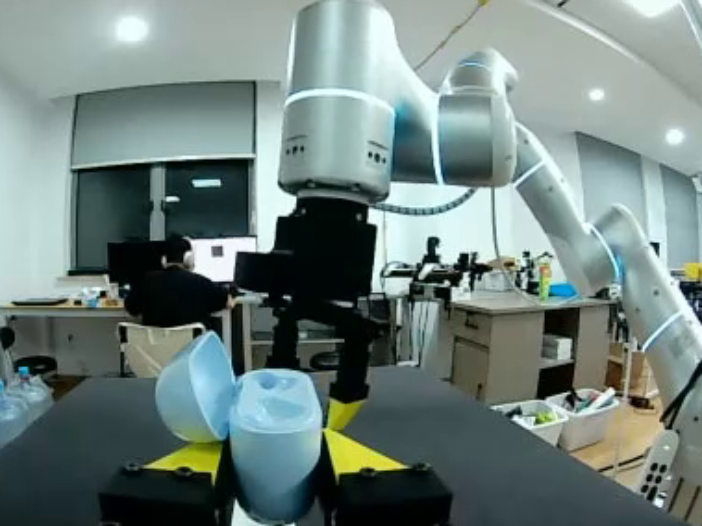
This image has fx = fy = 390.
Operator: How much extra depth does the point at (15, 160) have over the point at (317, 208)?
Robot: About 174cm
Operator: When you look at this photo, can you tell me which of the two, the point at (376, 117) or the point at (73, 123), is positioned farther away from the camera that took it?
Robot: The point at (73, 123)
Operator: How much further away from here is the point at (384, 247) than the point at (223, 58)?
Robot: About 64cm
Operator: What is the distance between the camera and the point at (413, 41)?
Robot: About 238cm
